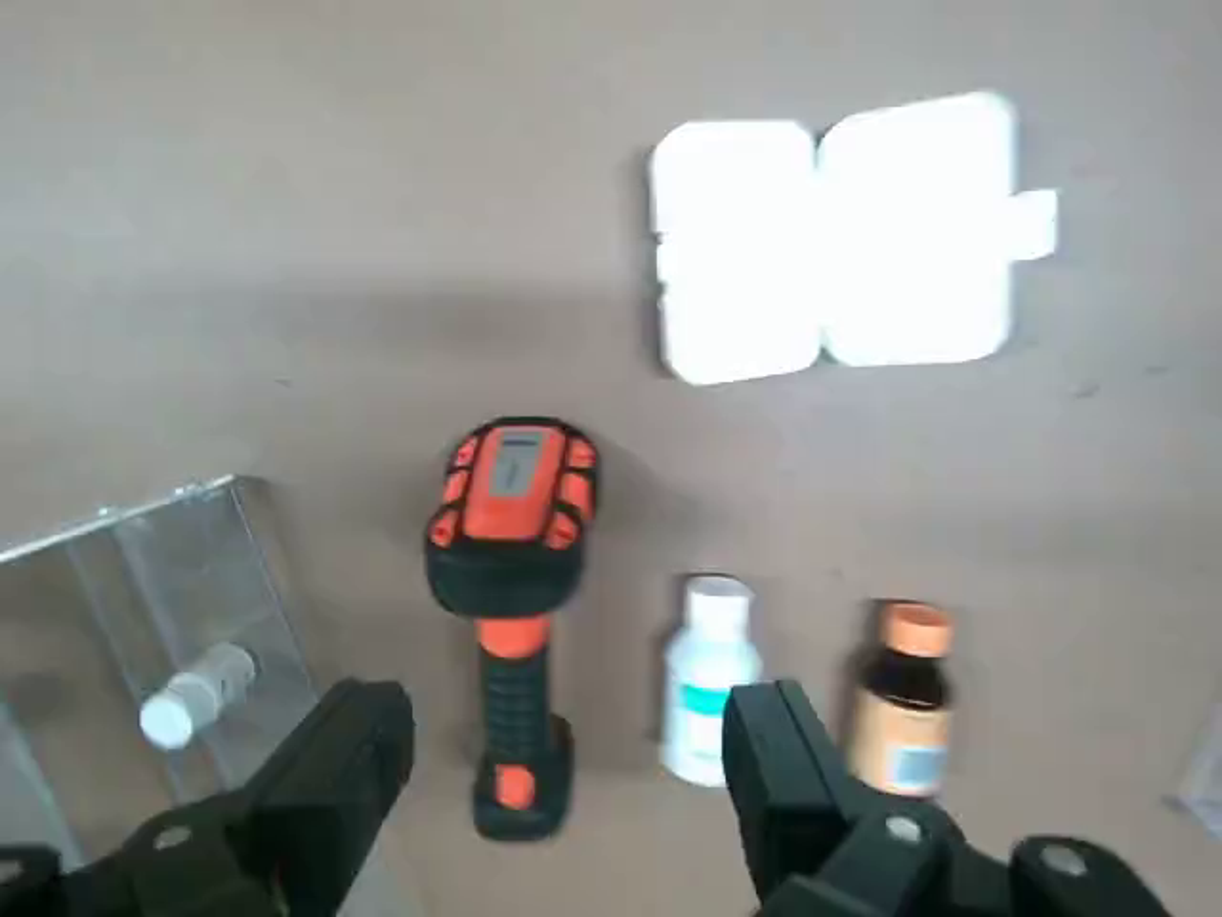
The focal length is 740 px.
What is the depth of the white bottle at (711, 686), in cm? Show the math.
Real size ~ 10.4 cm
Edge pixels: (705, 786), (718, 576)
Size in the image = sqrt((718 - 705)**2 + (786 - 576)**2) = 210 px
Distance from the camera = focal length * real size / size in the image = 740 * 10.4 / 210 = 36.6 cm
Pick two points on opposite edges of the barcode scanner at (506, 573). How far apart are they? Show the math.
Real size ~ 19.8 cm
Edge pixels: (483, 836), (520, 417)
Size in the image = sqrt((520 - 483)**2 + (836 - 417)**2) = 421 px
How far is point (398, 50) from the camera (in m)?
0.329
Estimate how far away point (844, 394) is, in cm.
35.6
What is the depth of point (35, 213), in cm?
35.5
